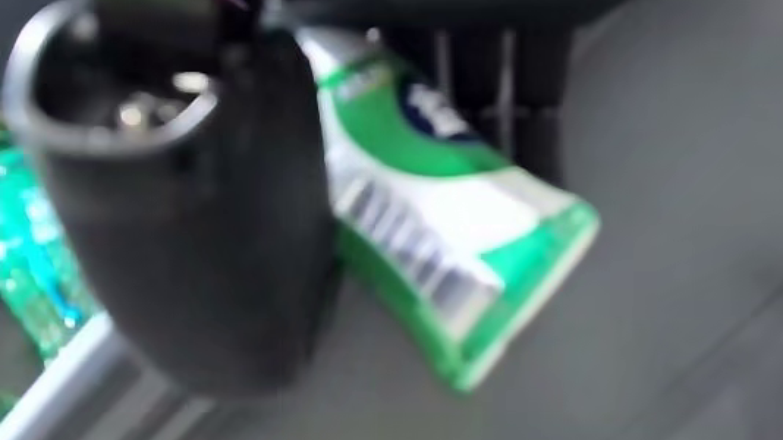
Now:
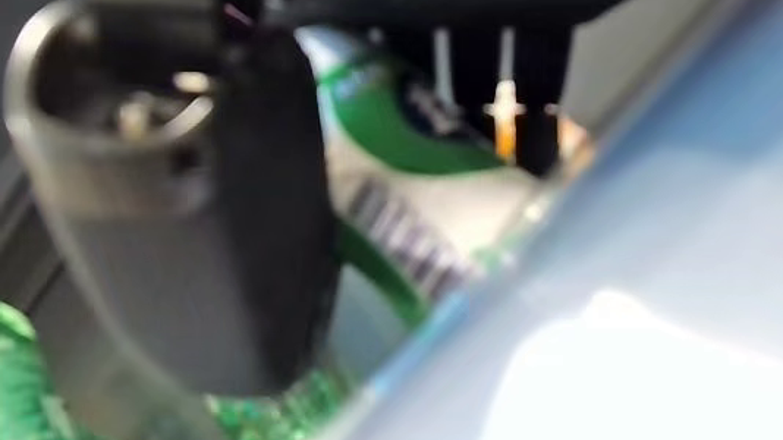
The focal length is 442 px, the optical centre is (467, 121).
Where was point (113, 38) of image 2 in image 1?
on the gripper
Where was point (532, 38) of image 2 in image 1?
on the gripper
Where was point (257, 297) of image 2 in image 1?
on the gripper
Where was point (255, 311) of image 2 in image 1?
on the gripper
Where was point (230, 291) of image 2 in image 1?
on the gripper
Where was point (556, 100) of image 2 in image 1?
on the gripper
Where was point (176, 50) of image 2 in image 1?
on the gripper
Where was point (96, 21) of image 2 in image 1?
on the gripper
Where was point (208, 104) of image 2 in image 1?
on the gripper
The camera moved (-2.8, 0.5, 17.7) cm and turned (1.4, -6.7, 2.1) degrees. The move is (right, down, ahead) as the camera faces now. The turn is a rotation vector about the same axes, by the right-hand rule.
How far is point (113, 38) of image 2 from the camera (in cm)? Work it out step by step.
Same point in image 1: it moves with the camera, so can't triangulate
Depth by eye ≈ 5.3 cm
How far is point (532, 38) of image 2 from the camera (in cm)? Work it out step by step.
Same point in image 1: it moves with the camera, so can't triangulate
Depth by eye ≈ 10.7 cm
